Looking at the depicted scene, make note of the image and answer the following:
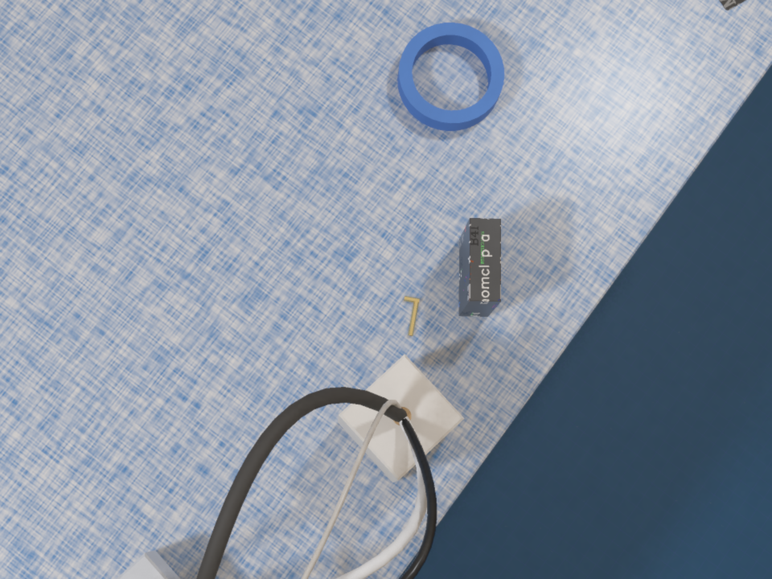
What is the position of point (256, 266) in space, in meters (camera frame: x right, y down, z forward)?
(-0.121, -0.022, 1.107)

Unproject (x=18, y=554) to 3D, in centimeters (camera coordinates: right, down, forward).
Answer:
(-32.8, 23.6, 105.0)

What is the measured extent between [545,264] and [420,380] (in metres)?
0.199

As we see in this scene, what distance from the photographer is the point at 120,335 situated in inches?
42.89

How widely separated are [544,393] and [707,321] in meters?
0.272

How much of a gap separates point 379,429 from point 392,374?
4.8 centimetres

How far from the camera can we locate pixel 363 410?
0.995 m

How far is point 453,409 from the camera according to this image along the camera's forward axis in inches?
39.32

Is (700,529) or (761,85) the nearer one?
(700,529)

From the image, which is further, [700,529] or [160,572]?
[700,529]

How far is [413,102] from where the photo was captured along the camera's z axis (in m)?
1.119

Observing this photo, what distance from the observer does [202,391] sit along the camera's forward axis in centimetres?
108.4

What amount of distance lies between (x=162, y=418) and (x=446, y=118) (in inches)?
15.16

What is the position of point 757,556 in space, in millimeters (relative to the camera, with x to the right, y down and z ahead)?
(537, 386, 1704)

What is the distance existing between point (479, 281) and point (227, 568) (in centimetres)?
34.2

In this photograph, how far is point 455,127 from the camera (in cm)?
113.0

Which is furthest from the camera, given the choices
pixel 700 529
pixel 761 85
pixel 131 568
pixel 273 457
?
pixel 761 85

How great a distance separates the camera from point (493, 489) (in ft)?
5.586

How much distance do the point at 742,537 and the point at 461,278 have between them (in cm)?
84.3

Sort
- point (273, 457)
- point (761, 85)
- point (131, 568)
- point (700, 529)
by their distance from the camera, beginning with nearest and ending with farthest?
point (131, 568), point (273, 457), point (700, 529), point (761, 85)

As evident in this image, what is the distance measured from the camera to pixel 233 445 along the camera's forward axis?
3.532 ft

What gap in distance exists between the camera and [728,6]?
1.178 m

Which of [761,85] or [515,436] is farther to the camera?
[761,85]
